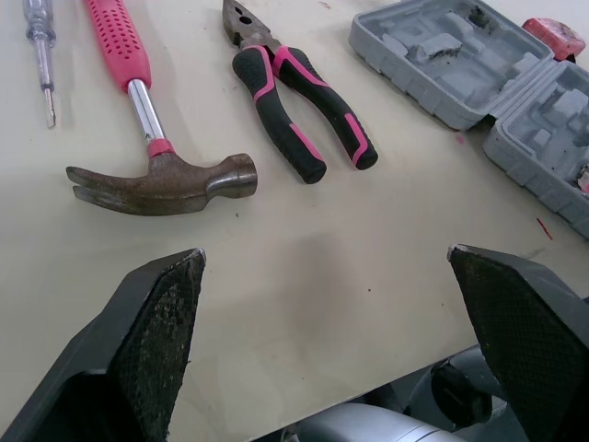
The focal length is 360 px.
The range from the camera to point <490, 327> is 0.08 metres.
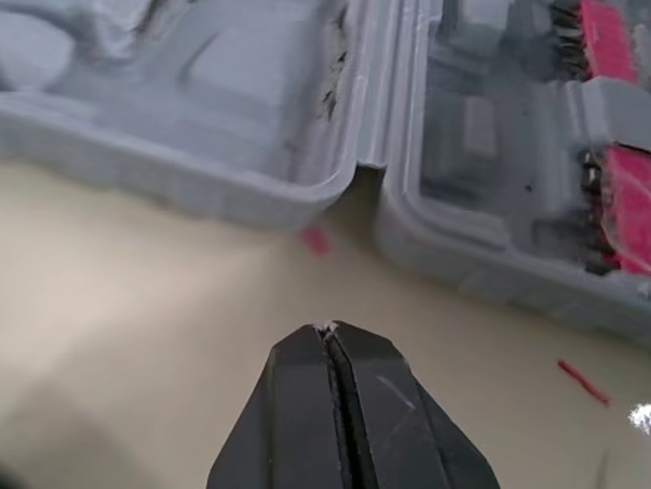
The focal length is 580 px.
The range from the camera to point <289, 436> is 0.06 metres.
